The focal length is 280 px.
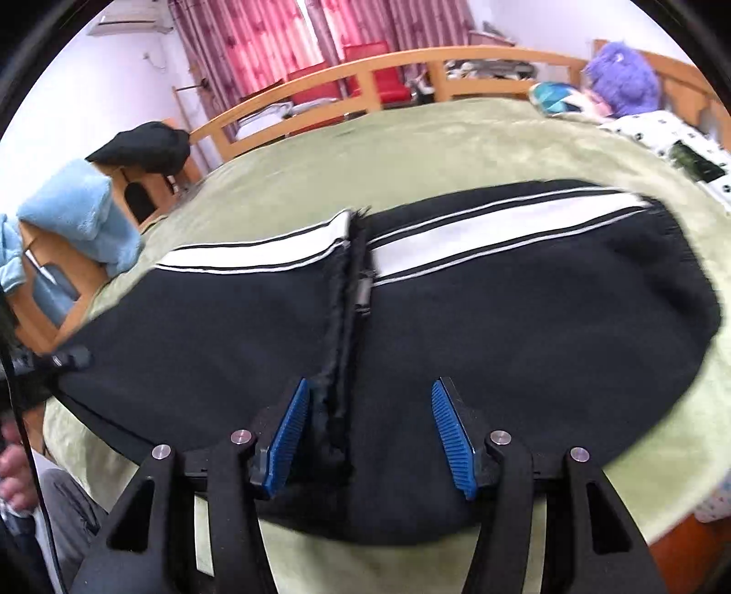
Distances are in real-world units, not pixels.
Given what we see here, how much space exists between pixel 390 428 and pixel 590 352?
0.412 ft

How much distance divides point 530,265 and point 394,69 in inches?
86.17

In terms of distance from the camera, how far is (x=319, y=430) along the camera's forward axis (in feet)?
0.424

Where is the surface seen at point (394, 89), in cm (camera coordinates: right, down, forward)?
(15.6, -145.0, 142.9)

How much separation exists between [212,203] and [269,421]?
0.814m

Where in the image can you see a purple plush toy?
(621, 82)

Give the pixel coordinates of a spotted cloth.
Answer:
[675, 141]

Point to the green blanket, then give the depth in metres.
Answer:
[457,151], 0.457 metres

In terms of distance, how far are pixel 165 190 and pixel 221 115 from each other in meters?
0.387

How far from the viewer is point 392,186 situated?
1.314 feet

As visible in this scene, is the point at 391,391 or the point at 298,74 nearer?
the point at 391,391

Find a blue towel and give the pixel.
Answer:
(77, 210)

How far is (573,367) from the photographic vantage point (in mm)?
127

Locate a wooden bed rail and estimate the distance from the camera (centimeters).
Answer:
(365, 73), 75.6 centimeters

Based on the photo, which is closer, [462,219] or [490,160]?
[462,219]

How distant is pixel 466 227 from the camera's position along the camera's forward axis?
215 mm

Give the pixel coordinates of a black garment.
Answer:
(141, 146)

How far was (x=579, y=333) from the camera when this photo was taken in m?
0.138

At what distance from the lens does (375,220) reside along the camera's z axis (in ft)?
0.827

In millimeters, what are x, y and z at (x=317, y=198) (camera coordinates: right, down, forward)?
(-89, -191, 446)

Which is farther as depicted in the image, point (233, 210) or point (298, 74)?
point (298, 74)

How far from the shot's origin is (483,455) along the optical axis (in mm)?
68

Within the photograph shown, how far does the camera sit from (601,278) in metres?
0.151
